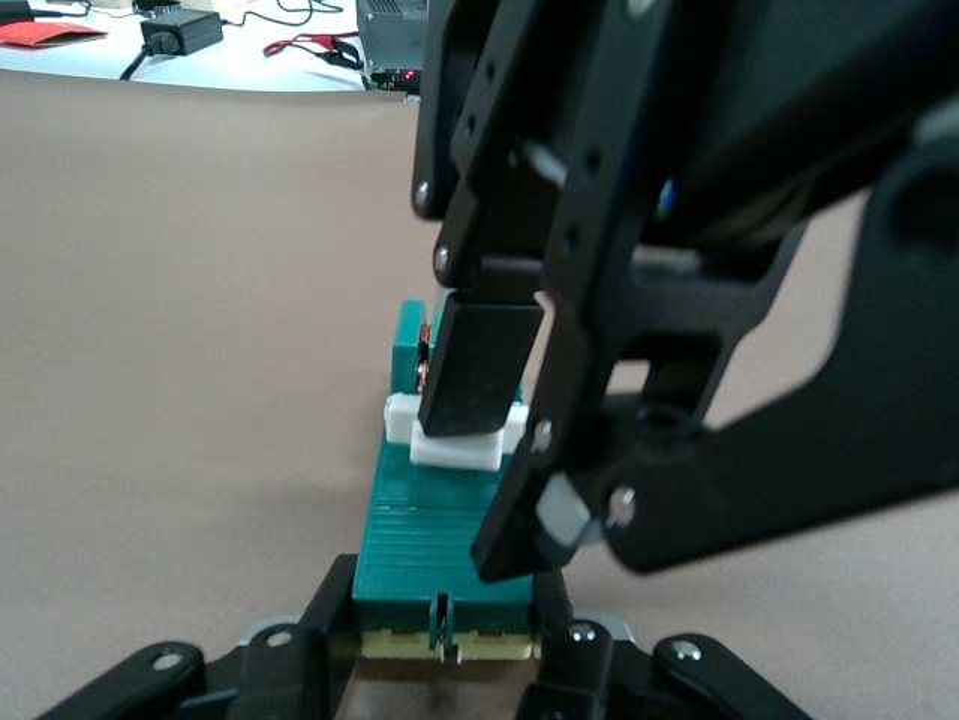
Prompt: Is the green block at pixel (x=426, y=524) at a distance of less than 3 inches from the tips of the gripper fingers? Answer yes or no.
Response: Yes

